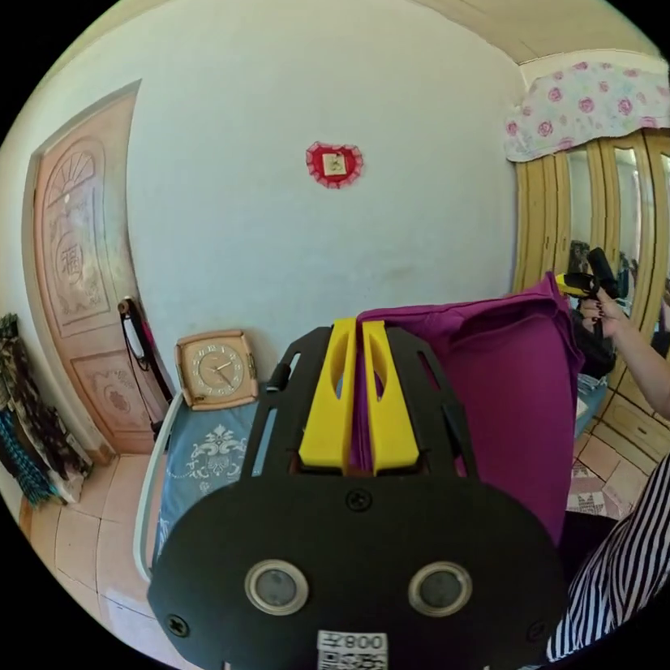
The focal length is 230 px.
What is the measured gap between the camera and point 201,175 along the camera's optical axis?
0.755 meters

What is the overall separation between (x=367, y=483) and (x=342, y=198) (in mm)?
1169

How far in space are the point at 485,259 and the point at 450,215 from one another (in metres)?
0.493

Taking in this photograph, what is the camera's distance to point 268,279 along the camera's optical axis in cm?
104.0

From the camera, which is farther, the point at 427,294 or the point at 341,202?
the point at 427,294

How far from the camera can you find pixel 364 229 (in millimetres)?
1082

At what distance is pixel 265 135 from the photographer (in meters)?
0.762

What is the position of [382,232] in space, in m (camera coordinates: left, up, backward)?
(-0.244, 0.546, -1.114)

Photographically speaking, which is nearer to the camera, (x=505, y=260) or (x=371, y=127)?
(x=371, y=127)

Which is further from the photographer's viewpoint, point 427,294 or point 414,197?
point 427,294

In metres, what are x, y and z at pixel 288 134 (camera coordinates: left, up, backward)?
(0.241, 0.908, -0.786)

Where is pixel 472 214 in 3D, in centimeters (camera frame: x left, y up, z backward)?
(-91.4, 81.9, -122.1)

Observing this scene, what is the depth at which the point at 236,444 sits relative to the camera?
2.602 feet

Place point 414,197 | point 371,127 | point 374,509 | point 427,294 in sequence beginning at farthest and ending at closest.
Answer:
point 427,294, point 414,197, point 371,127, point 374,509

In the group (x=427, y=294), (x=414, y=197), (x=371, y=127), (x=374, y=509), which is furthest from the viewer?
(x=427, y=294)

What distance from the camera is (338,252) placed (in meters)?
1.090

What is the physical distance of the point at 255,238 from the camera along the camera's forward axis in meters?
0.947

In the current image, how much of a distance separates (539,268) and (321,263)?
1.577 metres

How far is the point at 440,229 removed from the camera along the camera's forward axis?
1203 mm

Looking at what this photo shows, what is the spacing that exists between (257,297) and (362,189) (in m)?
0.747

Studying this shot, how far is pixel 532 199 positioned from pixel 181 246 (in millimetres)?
2228

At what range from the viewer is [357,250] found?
111.5 centimetres

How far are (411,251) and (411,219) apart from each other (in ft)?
0.617
